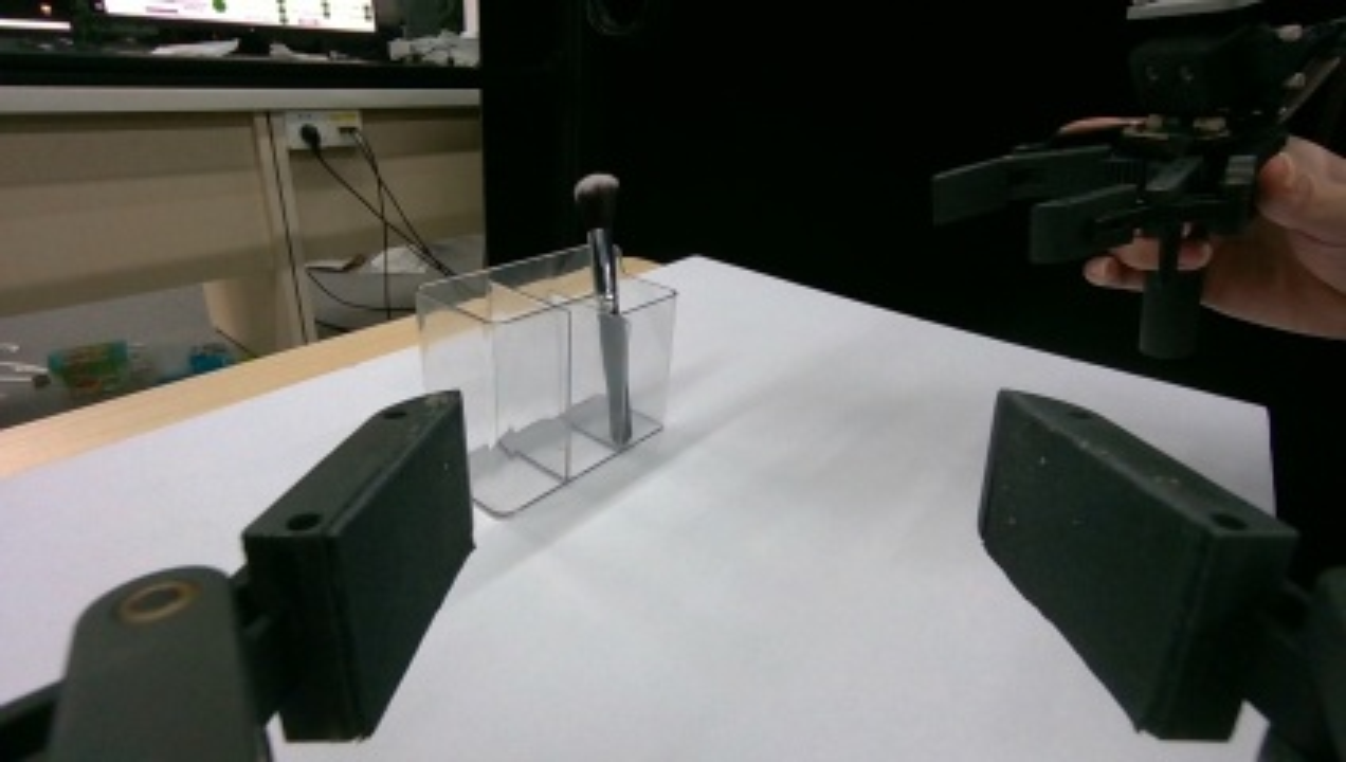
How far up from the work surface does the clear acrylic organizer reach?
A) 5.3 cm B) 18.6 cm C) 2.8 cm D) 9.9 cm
D
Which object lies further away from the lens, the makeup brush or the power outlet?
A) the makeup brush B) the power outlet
B
